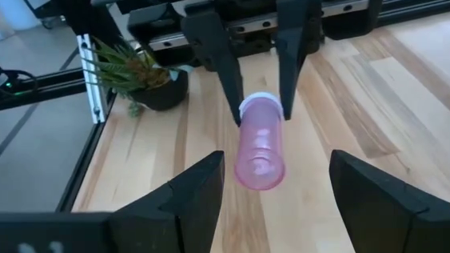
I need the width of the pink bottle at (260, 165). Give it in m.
~0.020 meters
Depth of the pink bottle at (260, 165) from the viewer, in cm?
~10.9 centimeters
